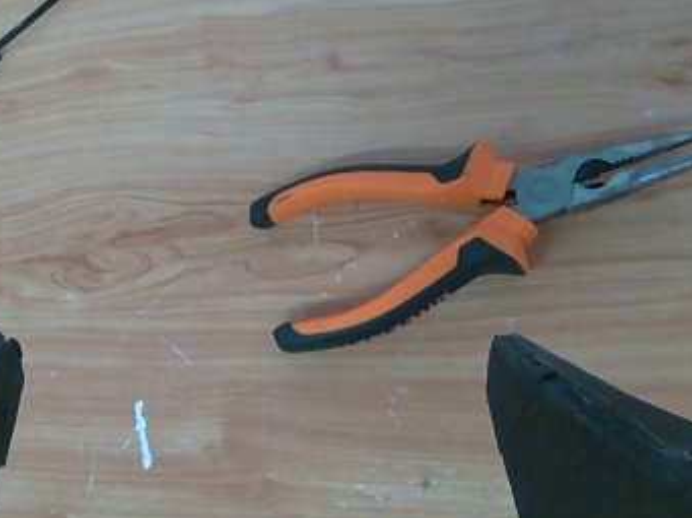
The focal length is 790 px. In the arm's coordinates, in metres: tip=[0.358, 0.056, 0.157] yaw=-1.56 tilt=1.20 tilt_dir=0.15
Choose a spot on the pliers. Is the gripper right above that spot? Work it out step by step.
Pliers: pixel (583, 181)
Spot straight below the gripper: (367, 422)
Gap right in the picture ≈ 0.080 m
Gap up in the picture ≈ 0.076 m
Picture right, in the arm's axes = (cos(yaw), sin(yaw)) = (cos(-1.56), sin(-1.56)) = (0.011, -1.000)
Picture up, in the arm's axes = (-sin(yaw), cos(yaw)) = (1.000, 0.011)
Move = gap right · picture right + gap up · picture up = 0.080 · (0.011, -1.000) + 0.076 · (1.000, 0.011) = (0.077, -0.079) m
Target = tip + move = (0.358, 0.056) + (0.077, -0.079) = (0.435, -0.023) m
Length of the move = √(0.077² + (-0.079)²) = 0.110 m
Lined up (within 0.02 m)? 0.110 ≥ 0.02, so no
